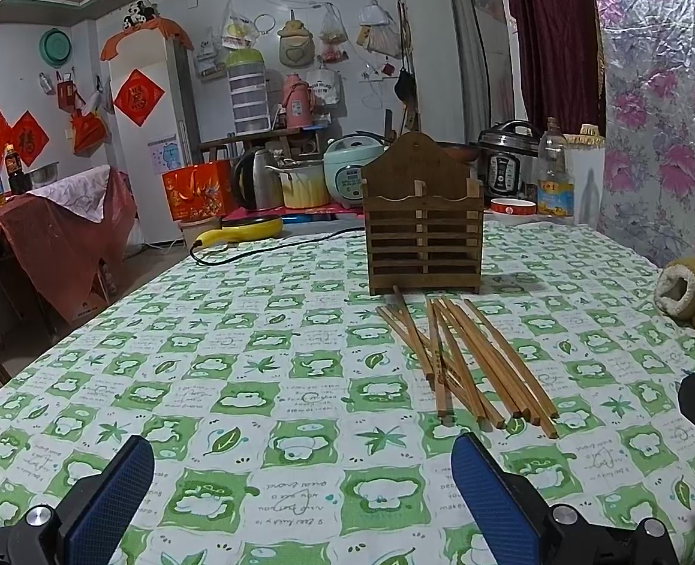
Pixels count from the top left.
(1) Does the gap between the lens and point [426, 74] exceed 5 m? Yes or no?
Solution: no
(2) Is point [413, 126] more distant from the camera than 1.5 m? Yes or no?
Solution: yes
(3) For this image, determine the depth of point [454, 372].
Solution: 0.28 m
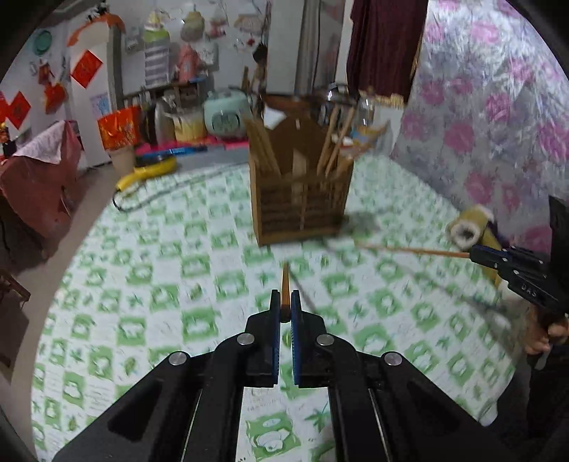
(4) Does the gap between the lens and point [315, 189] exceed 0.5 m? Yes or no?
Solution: no
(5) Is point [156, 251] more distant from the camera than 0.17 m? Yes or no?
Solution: yes
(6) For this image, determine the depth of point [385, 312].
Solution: 0.26 m
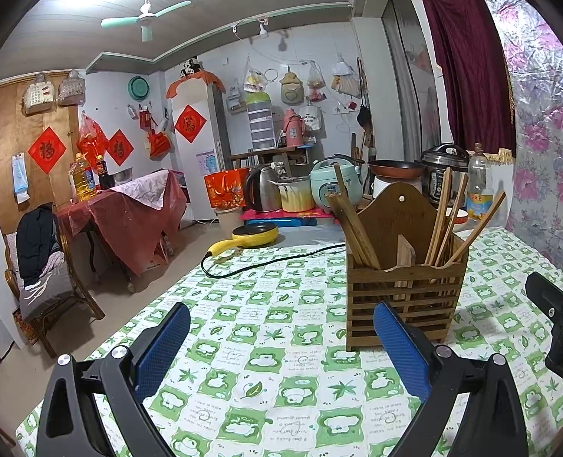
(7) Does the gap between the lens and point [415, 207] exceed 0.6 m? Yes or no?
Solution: no
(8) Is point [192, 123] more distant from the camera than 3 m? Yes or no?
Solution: no
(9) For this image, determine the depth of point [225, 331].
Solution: 0.32 m
